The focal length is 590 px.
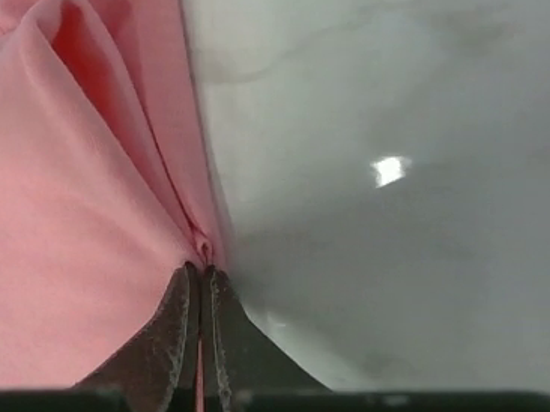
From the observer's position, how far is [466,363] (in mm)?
123

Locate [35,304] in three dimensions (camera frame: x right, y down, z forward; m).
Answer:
(-0.076, 0.031, 0.180)

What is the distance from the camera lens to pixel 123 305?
158 mm

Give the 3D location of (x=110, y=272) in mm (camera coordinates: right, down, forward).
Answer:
(-45, 18, 157)

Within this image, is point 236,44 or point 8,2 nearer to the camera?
point 236,44

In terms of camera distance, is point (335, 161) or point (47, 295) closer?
point (335, 161)

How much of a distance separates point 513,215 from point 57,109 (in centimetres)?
10.2

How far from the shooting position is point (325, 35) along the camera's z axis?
120 mm

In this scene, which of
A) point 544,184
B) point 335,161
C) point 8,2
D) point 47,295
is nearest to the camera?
point 544,184

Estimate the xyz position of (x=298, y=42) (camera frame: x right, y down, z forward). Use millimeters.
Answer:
(5, -34, 123)

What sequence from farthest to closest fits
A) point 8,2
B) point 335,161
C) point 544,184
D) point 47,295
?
point 47,295
point 8,2
point 335,161
point 544,184

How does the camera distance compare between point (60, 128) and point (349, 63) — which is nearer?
point (349, 63)

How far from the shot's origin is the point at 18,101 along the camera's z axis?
0.145 m

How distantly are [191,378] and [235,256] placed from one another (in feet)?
0.216

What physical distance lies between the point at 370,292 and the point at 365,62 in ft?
0.160

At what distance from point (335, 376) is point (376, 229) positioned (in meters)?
0.040

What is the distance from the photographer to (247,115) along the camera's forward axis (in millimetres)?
135

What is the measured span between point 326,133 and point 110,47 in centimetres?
5.5

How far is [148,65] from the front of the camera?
5.41 inches

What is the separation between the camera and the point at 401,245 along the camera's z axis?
0.123 meters

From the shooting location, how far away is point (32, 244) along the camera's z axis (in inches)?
6.72

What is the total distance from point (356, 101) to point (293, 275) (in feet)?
0.145

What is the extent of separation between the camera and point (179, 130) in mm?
140
